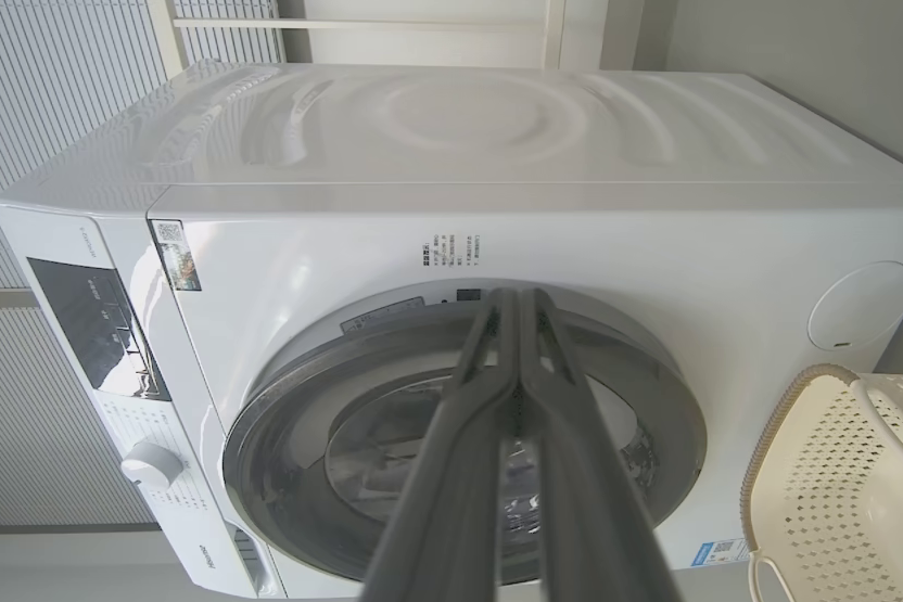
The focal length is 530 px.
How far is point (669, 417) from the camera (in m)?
0.52
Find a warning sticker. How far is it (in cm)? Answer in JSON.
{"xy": [454, 247], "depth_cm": 44.7}
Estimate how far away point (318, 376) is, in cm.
44.7
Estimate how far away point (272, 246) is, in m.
0.43
